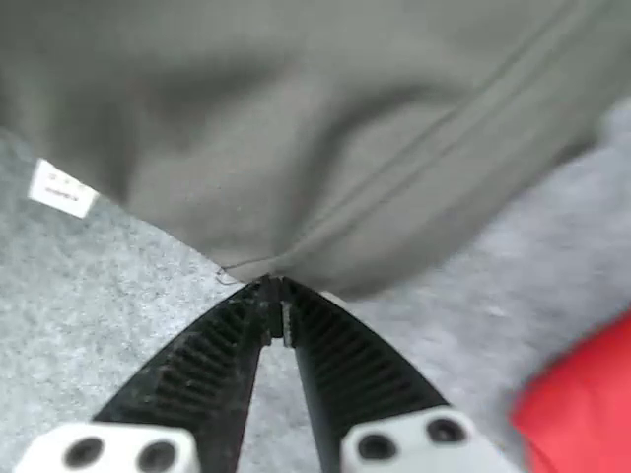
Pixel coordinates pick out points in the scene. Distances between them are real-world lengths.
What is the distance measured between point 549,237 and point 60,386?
185mm

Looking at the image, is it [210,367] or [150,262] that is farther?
[150,262]

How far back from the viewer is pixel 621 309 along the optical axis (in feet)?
0.525

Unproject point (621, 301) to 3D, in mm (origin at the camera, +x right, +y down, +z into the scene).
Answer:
(111, 25, 159)

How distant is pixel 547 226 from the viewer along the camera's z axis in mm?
148

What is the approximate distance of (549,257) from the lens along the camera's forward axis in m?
0.153

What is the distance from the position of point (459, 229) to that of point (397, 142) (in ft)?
0.122

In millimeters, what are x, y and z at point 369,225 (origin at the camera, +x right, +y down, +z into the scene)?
(18, -2, 138)

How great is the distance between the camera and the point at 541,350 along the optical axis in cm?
16.7

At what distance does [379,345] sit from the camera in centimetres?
10.4

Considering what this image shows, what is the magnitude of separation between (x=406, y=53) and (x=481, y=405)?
136 mm

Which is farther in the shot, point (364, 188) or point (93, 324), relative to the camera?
point (93, 324)

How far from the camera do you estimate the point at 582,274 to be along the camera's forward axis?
0.155 m

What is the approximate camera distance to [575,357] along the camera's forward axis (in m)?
0.155

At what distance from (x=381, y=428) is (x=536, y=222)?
10.0cm

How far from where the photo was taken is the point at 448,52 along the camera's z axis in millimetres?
122

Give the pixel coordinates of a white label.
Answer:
[62,188]

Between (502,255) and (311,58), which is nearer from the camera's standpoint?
(311,58)
